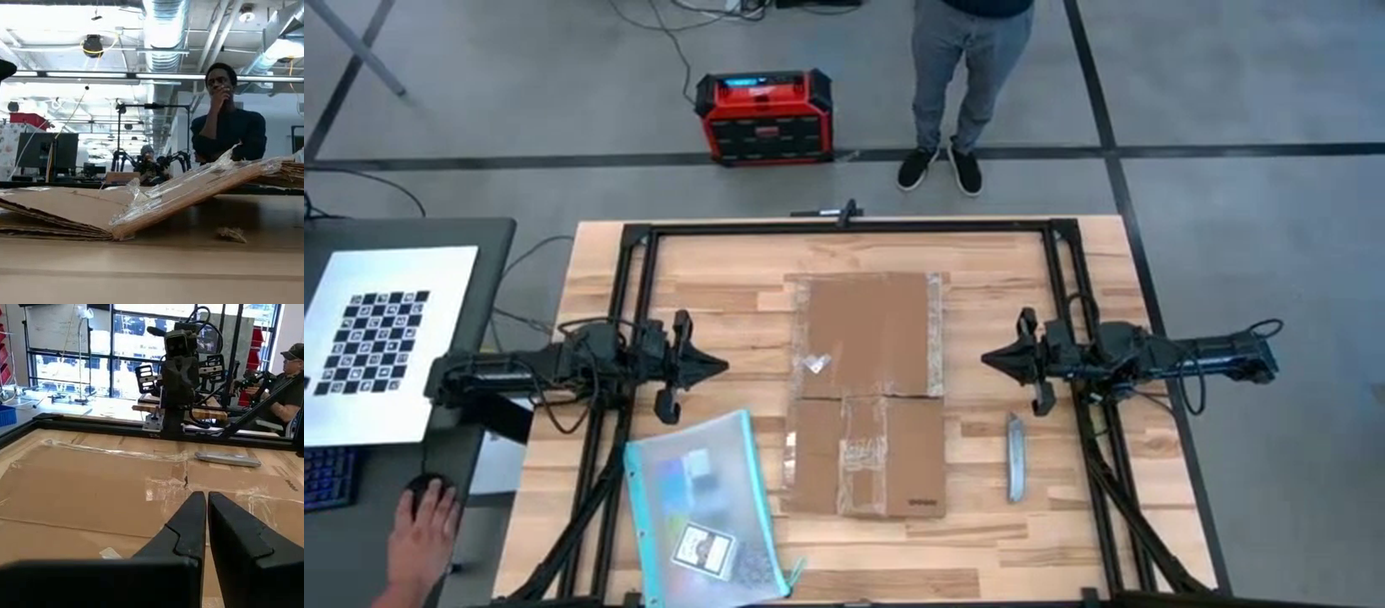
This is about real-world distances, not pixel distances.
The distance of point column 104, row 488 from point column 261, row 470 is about 13.2 inches.
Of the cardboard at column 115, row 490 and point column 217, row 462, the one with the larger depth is point column 217, row 462.
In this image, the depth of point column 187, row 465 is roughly 22.6 inches.
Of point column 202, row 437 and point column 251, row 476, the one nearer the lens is point column 251, row 476.
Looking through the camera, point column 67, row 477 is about 18.9 inches away.
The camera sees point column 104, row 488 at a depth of 17.8 inches.
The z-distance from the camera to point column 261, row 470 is 22.5 inches.
